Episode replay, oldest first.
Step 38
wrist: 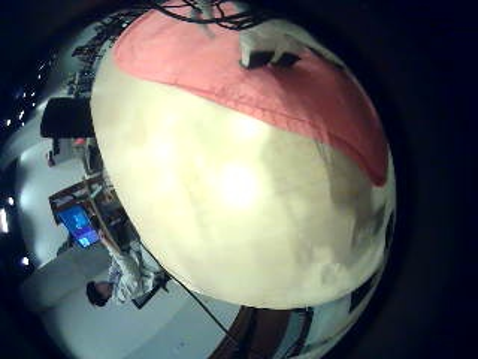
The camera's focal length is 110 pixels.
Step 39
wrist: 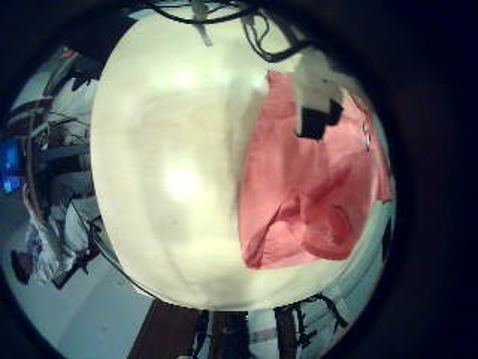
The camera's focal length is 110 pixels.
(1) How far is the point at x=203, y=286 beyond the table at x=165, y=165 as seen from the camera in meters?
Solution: 0.07
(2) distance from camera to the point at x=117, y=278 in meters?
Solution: 1.19
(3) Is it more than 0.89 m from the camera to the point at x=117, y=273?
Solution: Yep.
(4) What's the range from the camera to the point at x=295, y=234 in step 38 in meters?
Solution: 0.07
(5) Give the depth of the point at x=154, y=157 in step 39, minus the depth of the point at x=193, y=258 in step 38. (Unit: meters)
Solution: -0.06
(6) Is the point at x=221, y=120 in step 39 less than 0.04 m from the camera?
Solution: Nope.
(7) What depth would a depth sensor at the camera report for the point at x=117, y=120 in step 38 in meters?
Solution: 0.15
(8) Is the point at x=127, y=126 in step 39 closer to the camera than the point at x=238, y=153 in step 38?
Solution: Nope.
